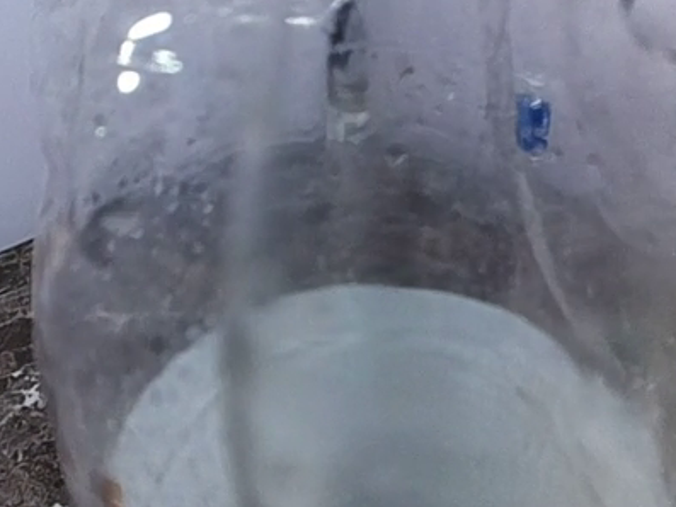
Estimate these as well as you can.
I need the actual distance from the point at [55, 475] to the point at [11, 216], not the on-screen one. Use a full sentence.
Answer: The point at [55, 475] and the point at [11, 216] sit about 38.8 cm from each other.
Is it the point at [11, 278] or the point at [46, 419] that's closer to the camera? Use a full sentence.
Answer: Checking the point at [11, 278] against the point at [46, 419], the one with less depth is the point at [46, 419].
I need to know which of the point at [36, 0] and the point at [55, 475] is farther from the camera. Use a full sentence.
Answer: Between the point at [36, 0] and the point at [55, 475], the more distant from the lens is the point at [36, 0].
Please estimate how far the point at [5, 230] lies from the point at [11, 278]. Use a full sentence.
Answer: The distance from the point at [5, 230] to the point at [11, 278] is 10.6 cm.
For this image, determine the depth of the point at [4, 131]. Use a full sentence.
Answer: The distance from the camera to the point at [4, 131] is 57.5 cm.
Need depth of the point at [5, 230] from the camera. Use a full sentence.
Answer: The distance between the lens and the point at [5, 230] is 61.5 cm.
